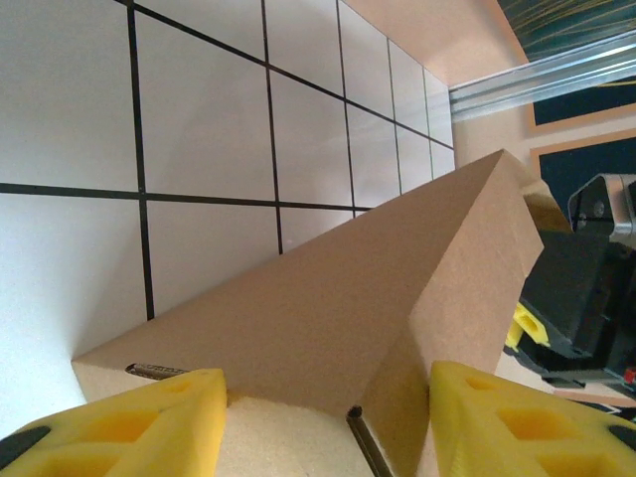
Query: Where does the cardboard at (341,323) sit laterally compared with the fingertips?
Result: 0.5 centimetres right.
Query: if the hand moves 4.2 centimetres straight ahead, does it still fall short of the cardboard at (341,323)
True or false?
Result: False.
